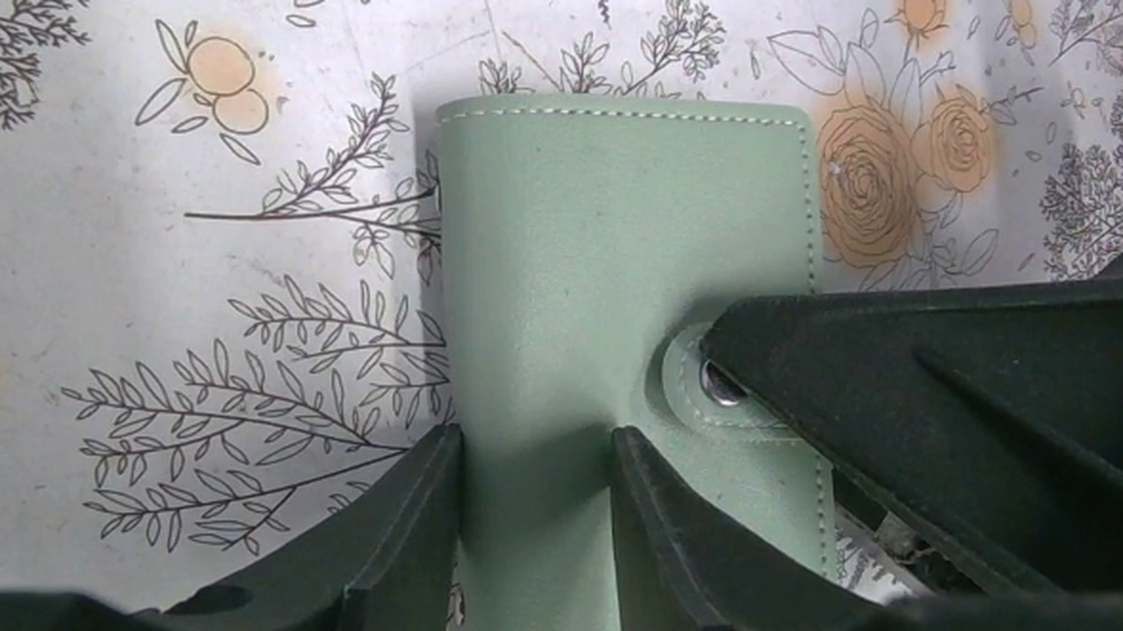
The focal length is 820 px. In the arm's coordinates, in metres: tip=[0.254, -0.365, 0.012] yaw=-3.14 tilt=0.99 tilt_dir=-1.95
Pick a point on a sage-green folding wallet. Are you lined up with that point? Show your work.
Sage-green folding wallet: pixel (632, 206)
Going straight down, the gripper lands at: (537, 441)
Gap right in the image ≈ 0.014 m
Gap up in the image ≈ 0.042 m
Image right, in the arm's axes = (cos(yaw), sin(yaw)) = (cos(-3.14), sin(-3.14)) = (-1.000, -0.002)
Image up, in the arm's axes = (-sin(yaw), cos(yaw)) = (0.002, -1.000)
Move = gap right × image right + gap up × image up = 0.014 × (-1.000, -0.002) + 0.042 × (0.002, -1.000) = (-0.014, -0.042) m
Goal = tip + move = (0.254, -0.365) + (-0.014, -0.042) = (0.240, -0.407) m
Length of the move = √((-0.014)² + (-0.042)²) = 0.044 m
Lined up (within 0.02 m)? 0.044 ≥ 0.02, so no
